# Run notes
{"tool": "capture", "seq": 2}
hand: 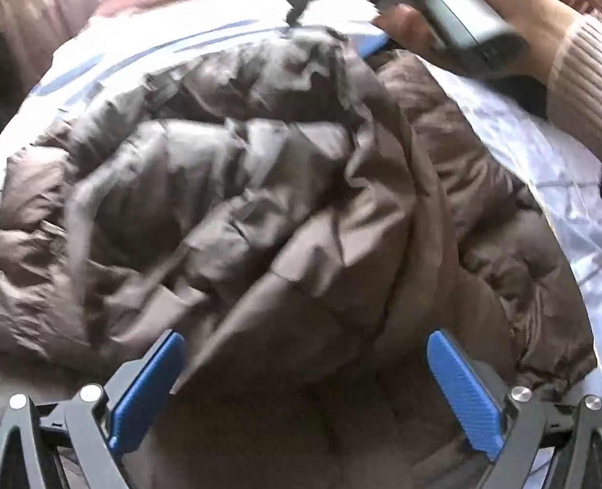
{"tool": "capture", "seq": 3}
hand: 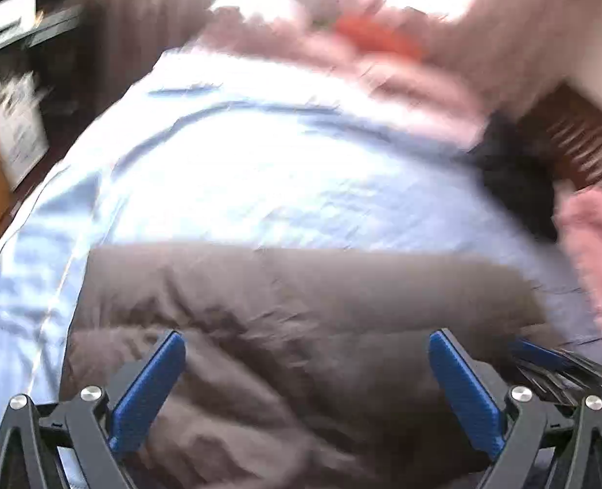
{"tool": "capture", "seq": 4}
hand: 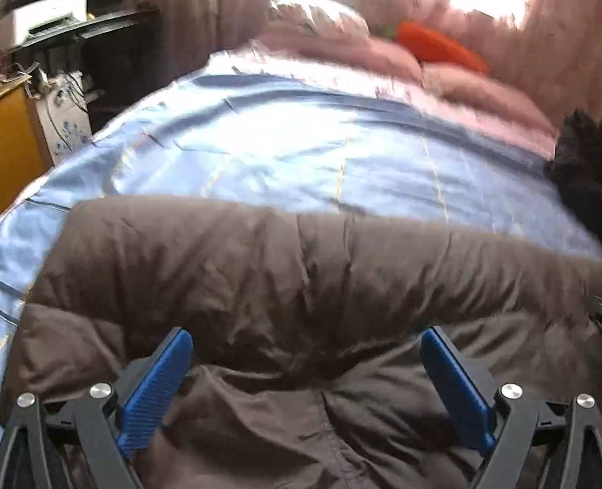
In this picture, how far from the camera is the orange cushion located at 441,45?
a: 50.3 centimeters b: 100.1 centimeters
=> b
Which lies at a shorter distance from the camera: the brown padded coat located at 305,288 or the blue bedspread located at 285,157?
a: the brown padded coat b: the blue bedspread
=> a
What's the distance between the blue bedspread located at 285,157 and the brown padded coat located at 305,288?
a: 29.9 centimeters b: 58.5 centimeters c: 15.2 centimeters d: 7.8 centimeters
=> a
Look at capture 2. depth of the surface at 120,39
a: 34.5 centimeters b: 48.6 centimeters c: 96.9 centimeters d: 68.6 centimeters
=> b
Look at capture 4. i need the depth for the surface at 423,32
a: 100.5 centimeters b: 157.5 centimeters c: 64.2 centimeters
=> a
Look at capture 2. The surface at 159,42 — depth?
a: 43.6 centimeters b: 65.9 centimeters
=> a
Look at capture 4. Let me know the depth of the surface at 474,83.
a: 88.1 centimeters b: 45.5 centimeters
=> a
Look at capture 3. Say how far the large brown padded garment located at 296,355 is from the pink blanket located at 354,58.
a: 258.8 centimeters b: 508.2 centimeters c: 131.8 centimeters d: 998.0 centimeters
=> c
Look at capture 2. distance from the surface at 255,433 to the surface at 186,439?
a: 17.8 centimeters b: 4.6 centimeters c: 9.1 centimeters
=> b
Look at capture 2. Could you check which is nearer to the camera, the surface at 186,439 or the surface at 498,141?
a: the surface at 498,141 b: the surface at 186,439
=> b
